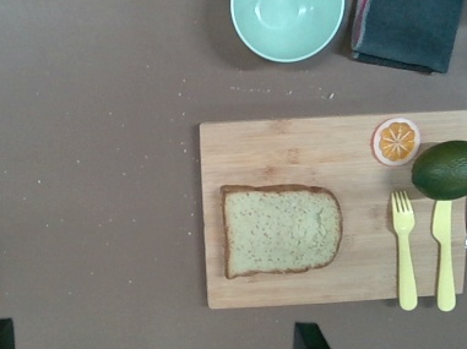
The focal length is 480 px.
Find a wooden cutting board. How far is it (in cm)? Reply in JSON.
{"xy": [315, 152], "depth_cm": 56.4}
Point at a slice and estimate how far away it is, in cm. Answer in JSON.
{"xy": [282, 229], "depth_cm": 56.4}
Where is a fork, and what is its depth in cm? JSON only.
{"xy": [400, 201], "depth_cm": 57.0}
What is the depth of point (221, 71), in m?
0.559
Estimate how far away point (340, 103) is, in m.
0.567
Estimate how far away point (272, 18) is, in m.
0.536
